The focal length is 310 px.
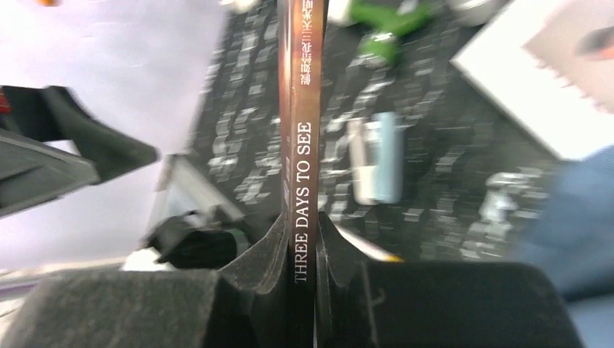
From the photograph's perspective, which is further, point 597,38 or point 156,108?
point 156,108

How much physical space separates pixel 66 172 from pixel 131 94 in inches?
17.44

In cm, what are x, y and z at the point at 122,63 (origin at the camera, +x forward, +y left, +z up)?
(55.7, 33.3, 20.4)

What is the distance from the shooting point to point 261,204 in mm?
518

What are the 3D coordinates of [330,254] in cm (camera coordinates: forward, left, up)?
(9.1, -0.7, -2.2)

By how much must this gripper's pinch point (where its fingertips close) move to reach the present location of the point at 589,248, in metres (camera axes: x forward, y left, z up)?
(0.061, -0.198, -0.030)

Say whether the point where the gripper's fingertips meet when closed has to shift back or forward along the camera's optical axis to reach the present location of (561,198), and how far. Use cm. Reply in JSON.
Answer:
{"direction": "forward", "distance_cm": 7.9}

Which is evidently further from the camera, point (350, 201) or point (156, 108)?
point (156, 108)

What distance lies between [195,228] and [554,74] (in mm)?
441

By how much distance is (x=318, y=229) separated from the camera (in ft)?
0.348

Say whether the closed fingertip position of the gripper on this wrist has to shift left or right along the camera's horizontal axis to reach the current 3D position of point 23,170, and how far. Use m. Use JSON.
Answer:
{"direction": "left", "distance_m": 0.181}

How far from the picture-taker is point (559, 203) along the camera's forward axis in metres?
0.229

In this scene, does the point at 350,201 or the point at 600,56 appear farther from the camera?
the point at 350,201

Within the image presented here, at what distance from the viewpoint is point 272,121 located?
1.686ft

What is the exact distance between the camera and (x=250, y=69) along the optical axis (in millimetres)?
560

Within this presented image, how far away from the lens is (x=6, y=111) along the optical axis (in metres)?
0.252

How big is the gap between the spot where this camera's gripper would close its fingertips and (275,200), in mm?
351

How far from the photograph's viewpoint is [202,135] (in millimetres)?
650

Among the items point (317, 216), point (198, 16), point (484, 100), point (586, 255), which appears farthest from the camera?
point (198, 16)

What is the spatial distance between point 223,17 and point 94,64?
255 mm

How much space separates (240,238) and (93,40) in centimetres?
40.9

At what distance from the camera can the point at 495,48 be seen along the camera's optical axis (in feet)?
0.895

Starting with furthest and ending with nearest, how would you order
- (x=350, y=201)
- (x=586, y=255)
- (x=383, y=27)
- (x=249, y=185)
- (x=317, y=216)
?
(x=249, y=185) → (x=350, y=201) → (x=383, y=27) → (x=586, y=255) → (x=317, y=216)

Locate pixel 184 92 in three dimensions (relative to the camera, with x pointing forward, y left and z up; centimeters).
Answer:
(65.6, 25.7, 17.8)

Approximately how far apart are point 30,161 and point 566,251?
37.5 centimetres

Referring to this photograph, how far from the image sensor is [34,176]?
209 millimetres

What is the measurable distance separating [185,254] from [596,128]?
0.456 metres
